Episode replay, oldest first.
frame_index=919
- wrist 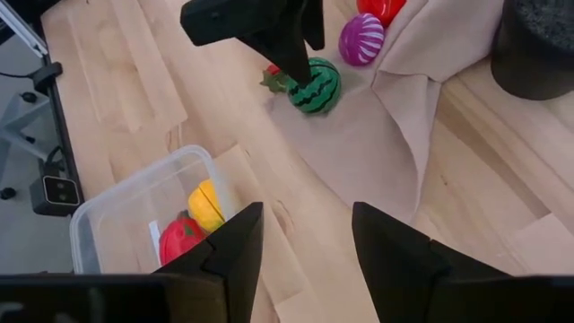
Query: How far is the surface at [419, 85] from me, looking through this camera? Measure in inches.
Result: approx. 12.5 inches
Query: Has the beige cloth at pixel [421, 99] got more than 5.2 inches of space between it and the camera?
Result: yes
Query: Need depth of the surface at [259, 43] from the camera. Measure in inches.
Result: approx. 8.2 inches
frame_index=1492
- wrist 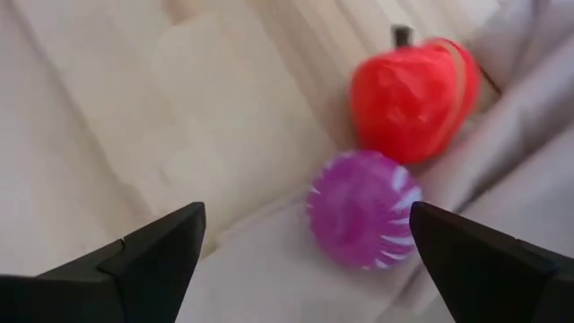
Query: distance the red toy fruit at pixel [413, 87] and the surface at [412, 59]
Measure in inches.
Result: approx. 0.5 inches
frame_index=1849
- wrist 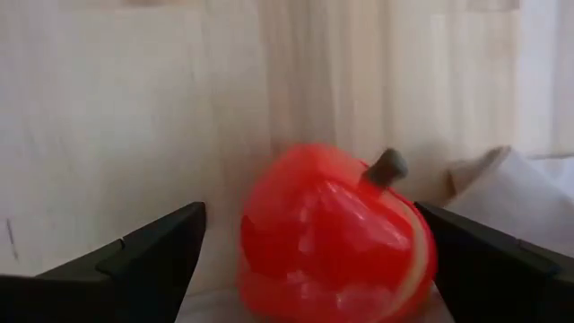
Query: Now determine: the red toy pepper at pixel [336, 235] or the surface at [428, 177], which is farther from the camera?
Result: the surface at [428, 177]
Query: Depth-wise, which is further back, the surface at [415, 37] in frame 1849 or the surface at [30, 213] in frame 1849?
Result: the surface at [415, 37] in frame 1849
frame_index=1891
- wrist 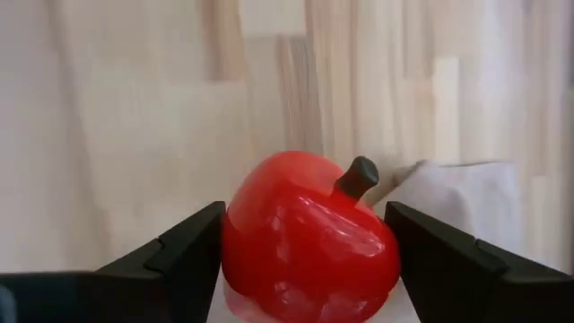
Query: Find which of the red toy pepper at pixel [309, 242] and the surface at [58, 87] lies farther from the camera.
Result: the surface at [58, 87]
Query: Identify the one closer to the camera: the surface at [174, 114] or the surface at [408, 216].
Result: the surface at [408, 216]
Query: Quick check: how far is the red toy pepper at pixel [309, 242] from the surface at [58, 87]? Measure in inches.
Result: approx. 6.5 inches
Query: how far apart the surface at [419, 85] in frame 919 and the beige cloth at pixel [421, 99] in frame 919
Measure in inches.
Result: approx. 0.7 inches
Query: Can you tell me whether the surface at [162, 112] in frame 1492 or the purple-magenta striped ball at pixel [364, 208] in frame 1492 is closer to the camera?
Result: the purple-magenta striped ball at pixel [364, 208] in frame 1492
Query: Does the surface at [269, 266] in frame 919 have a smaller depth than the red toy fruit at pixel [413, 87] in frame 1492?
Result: no
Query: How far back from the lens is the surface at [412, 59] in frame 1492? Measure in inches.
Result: approx. 5.1 inches
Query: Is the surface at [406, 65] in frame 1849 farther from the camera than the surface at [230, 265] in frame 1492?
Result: no
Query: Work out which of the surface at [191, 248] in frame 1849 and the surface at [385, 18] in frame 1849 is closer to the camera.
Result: the surface at [191, 248] in frame 1849
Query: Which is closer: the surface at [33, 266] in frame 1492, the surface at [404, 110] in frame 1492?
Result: the surface at [404, 110] in frame 1492
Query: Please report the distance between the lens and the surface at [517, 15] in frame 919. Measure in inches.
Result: approx. 9.3 inches
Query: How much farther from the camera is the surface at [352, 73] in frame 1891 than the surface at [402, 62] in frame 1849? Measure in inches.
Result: 3.1 inches
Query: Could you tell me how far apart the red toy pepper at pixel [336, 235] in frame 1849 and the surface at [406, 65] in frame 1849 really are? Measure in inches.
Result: approx. 3.5 inches
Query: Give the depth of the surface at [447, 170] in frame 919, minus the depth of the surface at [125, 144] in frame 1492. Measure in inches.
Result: 5.5 inches
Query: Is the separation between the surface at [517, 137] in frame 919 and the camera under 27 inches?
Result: yes
